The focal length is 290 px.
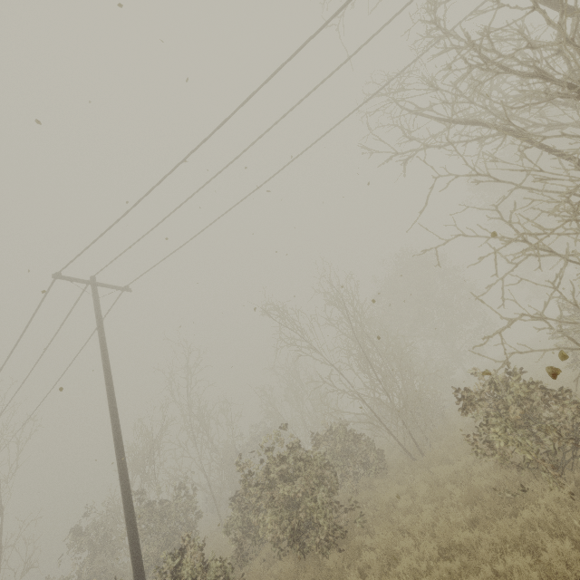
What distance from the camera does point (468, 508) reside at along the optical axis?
716 cm

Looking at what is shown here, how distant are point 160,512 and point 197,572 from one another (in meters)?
9.58

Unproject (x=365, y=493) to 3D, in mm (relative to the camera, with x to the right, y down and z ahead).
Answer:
(3033, 8156, 11625)

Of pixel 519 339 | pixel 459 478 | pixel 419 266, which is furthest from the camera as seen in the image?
pixel 519 339

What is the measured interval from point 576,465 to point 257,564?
34.4 ft

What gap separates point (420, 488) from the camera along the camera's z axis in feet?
30.3

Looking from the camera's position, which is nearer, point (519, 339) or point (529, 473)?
point (529, 473)

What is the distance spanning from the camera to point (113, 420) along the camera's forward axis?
31.1 feet

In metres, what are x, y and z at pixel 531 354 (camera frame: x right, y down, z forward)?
(20.57, 5.52, 24.70)

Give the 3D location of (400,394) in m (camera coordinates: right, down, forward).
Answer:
(5.00, 4.75, 13.16)

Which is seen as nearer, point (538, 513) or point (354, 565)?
point (538, 513)

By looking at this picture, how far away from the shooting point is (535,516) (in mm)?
5480

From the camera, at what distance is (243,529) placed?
11609mm

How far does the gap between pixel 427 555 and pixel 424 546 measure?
439 mm

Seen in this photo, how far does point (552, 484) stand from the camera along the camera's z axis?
6336 millimetres

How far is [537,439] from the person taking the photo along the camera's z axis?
6672 mm

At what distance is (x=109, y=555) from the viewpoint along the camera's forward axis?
16.1 m

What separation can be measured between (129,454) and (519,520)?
20.6m

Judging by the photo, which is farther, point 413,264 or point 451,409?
point 413,264

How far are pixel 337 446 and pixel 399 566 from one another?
25.6 feet

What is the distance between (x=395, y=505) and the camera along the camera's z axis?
9.79 meters

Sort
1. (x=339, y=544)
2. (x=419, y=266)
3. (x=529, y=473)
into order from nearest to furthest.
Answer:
(x=529, y=473) → (x=339, y=544) → (x=419, y=266)
